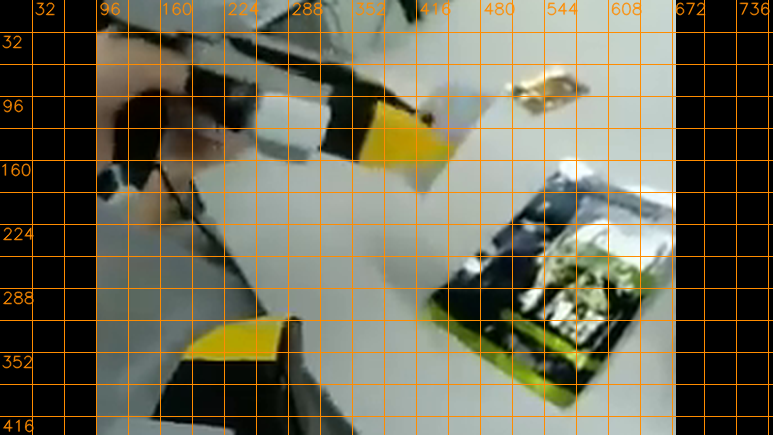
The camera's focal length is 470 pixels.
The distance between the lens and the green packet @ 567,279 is 271 millimeters.
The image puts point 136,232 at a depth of 344 millimeters.
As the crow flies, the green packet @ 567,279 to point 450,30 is 478 millimeters.
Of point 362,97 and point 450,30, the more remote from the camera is point 450,30.
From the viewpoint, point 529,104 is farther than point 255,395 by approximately 337 millimeters.
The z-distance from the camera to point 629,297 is 243 millimeters.
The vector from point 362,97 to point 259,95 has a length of 47 millimeters.
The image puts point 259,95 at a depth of 195 millimeters.
